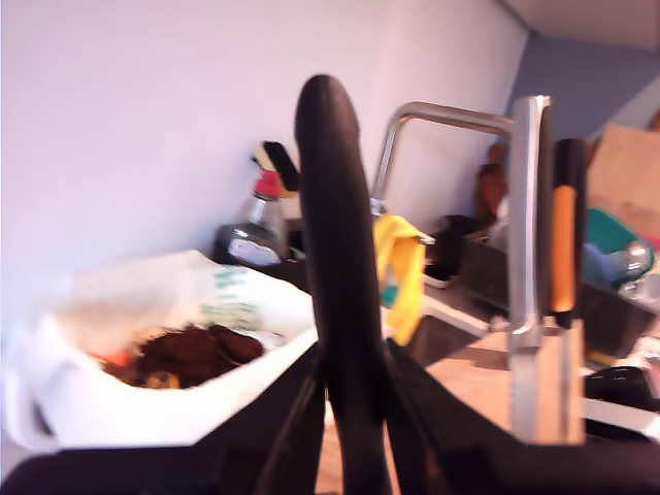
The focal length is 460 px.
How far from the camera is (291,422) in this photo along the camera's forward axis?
0.290 ft

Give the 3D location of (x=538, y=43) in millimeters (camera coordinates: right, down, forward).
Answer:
(537, -581, 1278)

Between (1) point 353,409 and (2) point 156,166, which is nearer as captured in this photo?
(1) point 353,409

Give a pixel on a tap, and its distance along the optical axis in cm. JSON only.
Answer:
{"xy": [443, 114], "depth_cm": 67.2}

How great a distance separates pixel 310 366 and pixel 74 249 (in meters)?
0.432

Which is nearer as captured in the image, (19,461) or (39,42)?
(39,42)

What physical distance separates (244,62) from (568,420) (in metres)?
0.493

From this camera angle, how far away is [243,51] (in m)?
0.545

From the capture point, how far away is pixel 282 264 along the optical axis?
0.576 meters

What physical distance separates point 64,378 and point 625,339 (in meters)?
0.856

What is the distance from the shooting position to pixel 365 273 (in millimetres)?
99

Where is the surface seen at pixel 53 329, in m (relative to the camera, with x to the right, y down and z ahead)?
(-0.207, 0.052, 0.337)

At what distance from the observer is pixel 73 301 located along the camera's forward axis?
0.383 metres

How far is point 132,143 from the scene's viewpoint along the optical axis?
474 mm

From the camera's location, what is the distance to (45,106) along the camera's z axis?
0.402 metres

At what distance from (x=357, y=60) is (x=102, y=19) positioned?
39.6 cm

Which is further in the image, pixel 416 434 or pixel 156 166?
pixel 156 166

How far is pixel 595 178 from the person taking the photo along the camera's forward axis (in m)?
1.216
